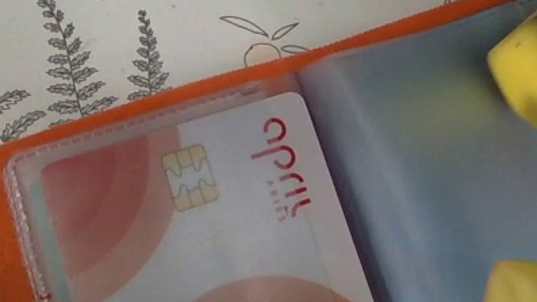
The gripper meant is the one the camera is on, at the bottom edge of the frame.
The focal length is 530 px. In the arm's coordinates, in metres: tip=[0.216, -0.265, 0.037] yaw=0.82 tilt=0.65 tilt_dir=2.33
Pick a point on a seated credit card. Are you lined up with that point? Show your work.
Seated credit card: at (221, 248)
Spot straight below the gripper: (219, 285)
Offset right in the image ≈ 0.001 m
Offset up in the image ≈ 0.006 m
Image right, in the arm's axes = (cos(yaw), sin(yaw)) = (cos(0.82), sin(0.82)) = (0.682, 0.731)
Image up, in the arm's axes = (-sin(yaw), cos(yaw)) = (-0.731, 0.682)
Move = offset right × image right + offset up × image up = 0.001 × (0.682, 0.731) + 0.006 × (-0.731, 0.682) = (-0.004, 0.005) m
New position = tip + move = (0.216, -0.265) + (-0.004, 0.005) = (0.212, -0.260) m
Length of the move = √((-0.004)² + 0.005²) = 0.006 m
Lined up (within 0.02 m)? 0.006 < 0.02, so yes
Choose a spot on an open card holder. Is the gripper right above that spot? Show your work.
Open card holder: at (437, 221)
Spot straight below the gripper: (219, 285)
Offset right in the image ≈ 0.046 m
Offset up in the image ≈ 0.011 m
Image right, in the arm's axes = (cos(yaw), sin(yaw)) = (cos(0.82), sin(0.82)) = (0.682, 0.731)
Image up, in the arm's axes = (-sin(yaw), cos(yaw)) = (-0.731, 0.682)
Move = offset right × image right + offset up × image up = 0.046 × (0.682, 0.731) + 0.011 × (-0.731, 0.682) = (0.023, 0.041) m
New position = tip + move = (0.216, -0.265) + (0.023, 0.041) = (0.239, -0.224) m
Length of the move = √(0.023² + 0.041²) = 0.047 m
Lined up (within 0.02 m)? 0.047 ≥ 0.02, so no
